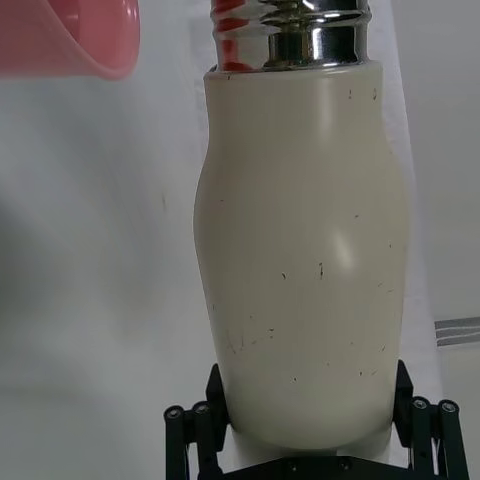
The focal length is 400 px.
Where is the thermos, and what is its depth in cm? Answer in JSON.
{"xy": [302, 260], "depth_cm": 10.9}
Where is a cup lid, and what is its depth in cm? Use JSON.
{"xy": [55, 41], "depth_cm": 8.4}
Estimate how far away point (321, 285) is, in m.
0.112
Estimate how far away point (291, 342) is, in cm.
12.3
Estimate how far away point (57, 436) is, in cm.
19.0
